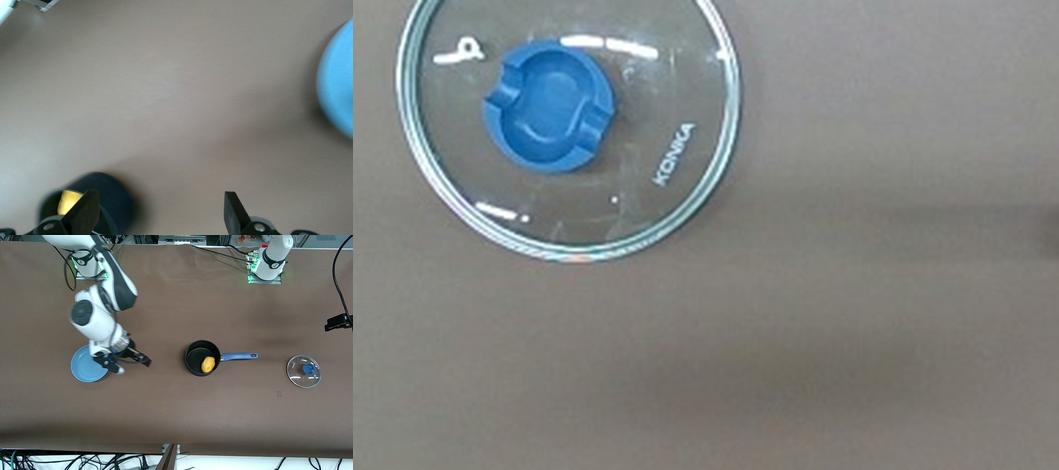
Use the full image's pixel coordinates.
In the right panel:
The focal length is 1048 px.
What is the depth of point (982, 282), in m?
0.565
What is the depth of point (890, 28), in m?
0.530
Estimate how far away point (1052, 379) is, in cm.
58.0
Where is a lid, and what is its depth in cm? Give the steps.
Position in the image: (567, 125)
Opposite edges: (400, 90), (739, 90)
Apparent size = 739 - 400 = 339 px
Physical size ≈ 17.1 cm
Depth = focal length * physical size / apparent size = 1048 * 17.1 / 339 = 52.9 cm
